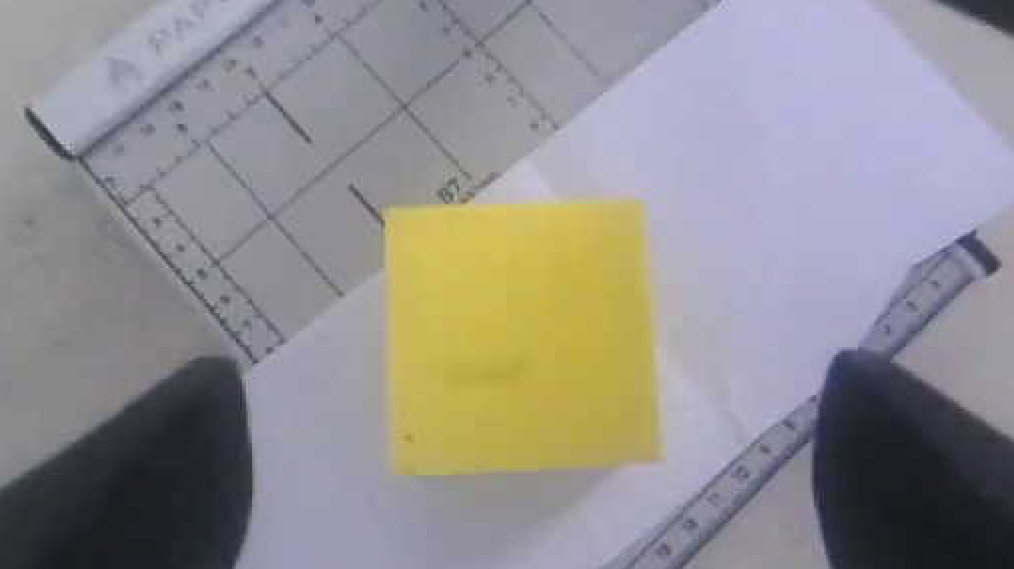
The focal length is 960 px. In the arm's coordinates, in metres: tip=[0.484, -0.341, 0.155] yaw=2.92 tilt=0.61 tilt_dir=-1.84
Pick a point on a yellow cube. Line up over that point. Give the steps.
Yellow cube: at (519, 302)
Going straight down, the gripper lands at: (494, 477)
Offset right in the picture ≈ 0.004 m
Offset up in the picture ≈ 0.039 m
Picture right, in the arm's axes = (cos(yaw), sin(yaw)) = (cos(2.92), sin(2.92)) = (-0.976, 0.220)
Picture up, in the arm's axes = (-sin(yaw), cos(yaw)) = (-0.220, -0.976)
Move = offset right × picture right + offset up × picture up = 0.004 × (-0.976, 0.220) + 0.039 × (-0.220, -0.976) = (-0.012, -0.037) m
Goal = tip + move = (0.484, -0.341) + (-0.012, -0.037) = (0.472, -0.378) m
Length of the move = √((-0.012)² + (-0.037)²) = 0.039 m
Lined up to begin with (within 0.02 m)? 0.039 ≥ 0.02, so no
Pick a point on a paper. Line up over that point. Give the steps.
Paper: at (803, 158)
Going straight down, the gripper lands at: (494, 477)
Offset right in the picture ≈ 0.093 m
Offset up in the picture ≈ 0.098 m
Picture right, in the arm's axes = (cos(yaw), sin(yaw)) = (cos(2.92), sin(2.92)) = (-0.976, 0.220)
Picture up, in the arm's axes = (-sin(yaw), cos(yaw)) = (-0.220, -0.976)
Move = offset right × picture right + offset up × picture up = 0.093 × (-0.976, 0.220) + 0.098 × (-0.220, -0.976) = (-0.112, -0.075) m
Goal = tip + move = (0.484, -0.341) + (-0.112, -0.075) = (0.372, -0.416) m
Length of the move = √((-0.112)² + (-0.075)²) = 0.135 m
Lined up to begin with (within 0.02 m)? 0.135 ≥ 0.02, so no
